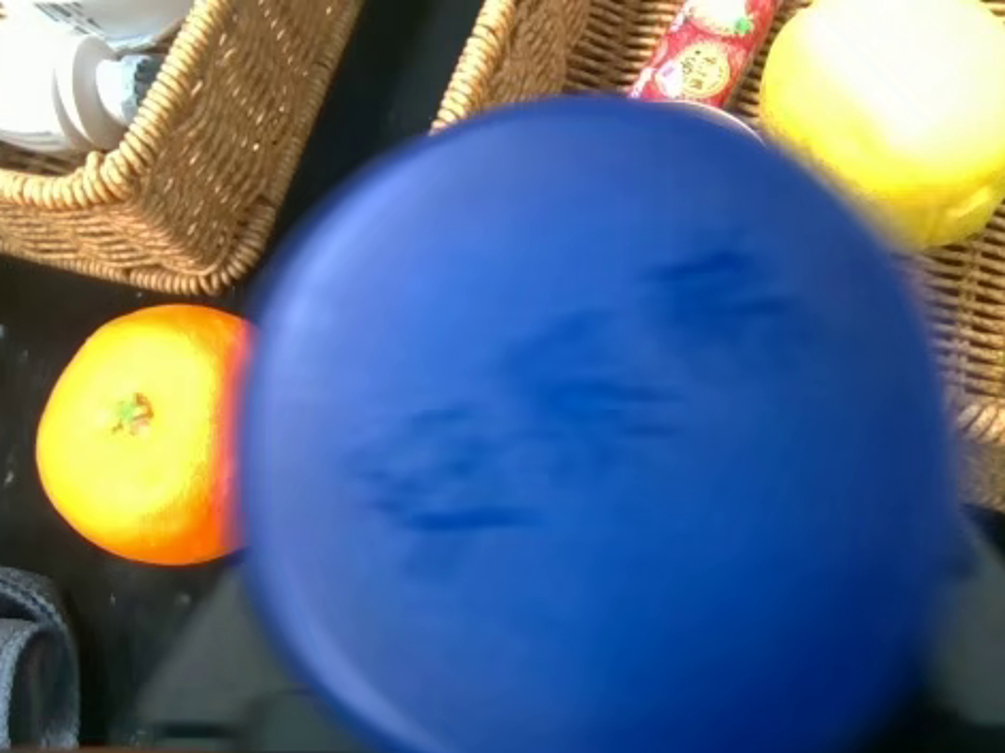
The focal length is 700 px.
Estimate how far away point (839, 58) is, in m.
0.184
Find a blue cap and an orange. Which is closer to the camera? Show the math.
Blue cap: at (598, 468), depth ≈ 5.6 cm
Orange: at (133, 434), depth ≈ 18.1 cm
Comparison: 5.6 < 18.1
Closer to the camera: blue cap
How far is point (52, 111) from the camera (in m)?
0.230
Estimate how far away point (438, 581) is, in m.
0.055
